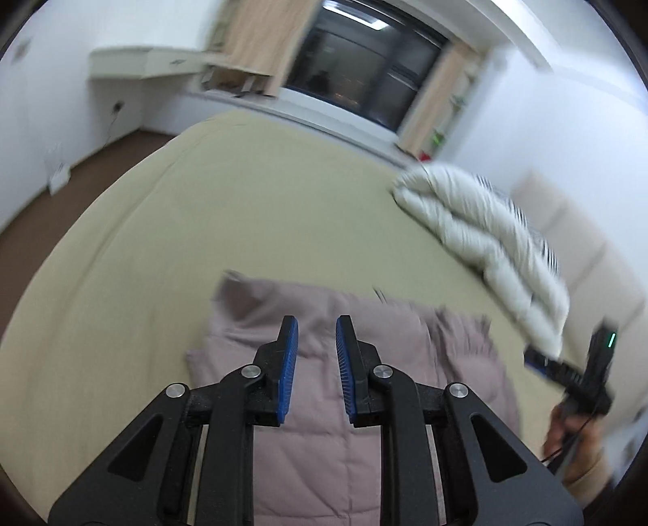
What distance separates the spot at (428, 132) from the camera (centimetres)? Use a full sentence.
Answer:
The depth of the spot at (428, 132) is 240.1 centimetres.
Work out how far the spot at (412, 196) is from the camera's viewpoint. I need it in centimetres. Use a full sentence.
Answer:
Relative to the camera, the spot at (412, 196) sits at a depth of 93.6 centimetres.
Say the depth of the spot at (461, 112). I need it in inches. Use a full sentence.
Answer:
The distance between the lens and the spot at (461, 112) is 79.8 inches.
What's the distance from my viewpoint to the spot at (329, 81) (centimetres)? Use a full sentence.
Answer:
From where the picture was taken, the spot at (329, 81) is about 217.0 centimetres away.
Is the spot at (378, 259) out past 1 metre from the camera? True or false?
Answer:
false
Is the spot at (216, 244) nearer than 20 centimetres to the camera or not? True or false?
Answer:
false
